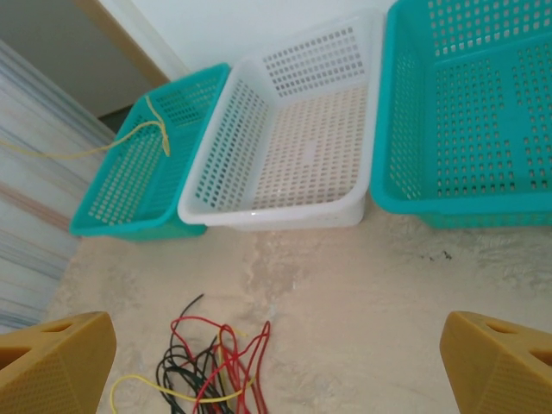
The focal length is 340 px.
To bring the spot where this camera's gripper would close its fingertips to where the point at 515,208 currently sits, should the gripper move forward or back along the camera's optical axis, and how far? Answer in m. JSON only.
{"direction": "forward", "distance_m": 0.163}

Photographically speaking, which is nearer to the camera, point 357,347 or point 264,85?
point 357,347

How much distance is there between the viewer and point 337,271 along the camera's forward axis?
41.8 centimetres

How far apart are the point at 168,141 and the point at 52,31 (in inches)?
101.12

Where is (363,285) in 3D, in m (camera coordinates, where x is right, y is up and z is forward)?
(0.104, -0.094, 0.392)

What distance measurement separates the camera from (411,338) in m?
0.340

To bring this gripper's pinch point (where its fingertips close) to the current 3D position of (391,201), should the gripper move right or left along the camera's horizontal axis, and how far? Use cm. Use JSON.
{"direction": "right", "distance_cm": 10.7}

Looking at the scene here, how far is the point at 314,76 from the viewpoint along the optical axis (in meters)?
0.593

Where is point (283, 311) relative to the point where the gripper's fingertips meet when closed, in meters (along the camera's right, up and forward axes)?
(0.011, -0.100, 0.332)

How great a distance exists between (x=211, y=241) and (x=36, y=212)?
479 millimetres

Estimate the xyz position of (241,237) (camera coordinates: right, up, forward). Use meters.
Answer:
(-0.049, -0.050, 0.525)

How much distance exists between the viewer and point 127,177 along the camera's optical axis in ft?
2.264

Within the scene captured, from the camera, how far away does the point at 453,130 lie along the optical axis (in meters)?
0.439

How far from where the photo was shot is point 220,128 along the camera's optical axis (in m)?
0.545

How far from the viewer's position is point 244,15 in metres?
0.619

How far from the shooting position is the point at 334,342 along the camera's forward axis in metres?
0.375

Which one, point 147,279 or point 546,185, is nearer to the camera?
point 546,185

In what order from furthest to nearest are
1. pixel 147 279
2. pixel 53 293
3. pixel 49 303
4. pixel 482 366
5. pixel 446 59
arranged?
pixel 53 293, pixel 49 303, pixel 147 279, pixel 446 59, pixel 482 366

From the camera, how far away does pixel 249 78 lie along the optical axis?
24.06 inches

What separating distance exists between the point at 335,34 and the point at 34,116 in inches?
27.16

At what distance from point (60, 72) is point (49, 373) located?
3566 millimetres

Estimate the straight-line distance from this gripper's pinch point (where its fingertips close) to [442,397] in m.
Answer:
0.294

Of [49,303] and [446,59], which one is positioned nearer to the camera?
[446,59]

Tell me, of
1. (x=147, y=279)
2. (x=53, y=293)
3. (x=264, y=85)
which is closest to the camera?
(x=147, y=279)

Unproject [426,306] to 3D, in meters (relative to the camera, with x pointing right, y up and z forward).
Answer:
(0.157, -0.105, 0.348)

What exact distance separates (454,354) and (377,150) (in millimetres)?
284

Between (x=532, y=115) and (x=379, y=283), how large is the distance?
268 mm
